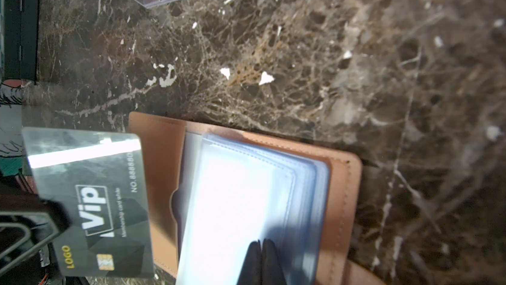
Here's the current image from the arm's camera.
Do you disagree or agree: the gripper isn't to the left of the credit card at (95, 198) in the wrist camera image.
=> agree
Someone facing the camera is told to glance toward the credit card at (95, 198). With 12 o'clock straight ahead, should they glance nearer 9 o'clock or 3 o'clock?
=> 3 o'clock
Splitting the photo down the middle, which half would be wrong to throw away if the part of the card holder at (342, 198) is needed, right or left?
=> right
Between saying the card holder at (342, 198) is on the photo's right and saying it is on the photo's left, which is accurate, the second or the first?
=> the first
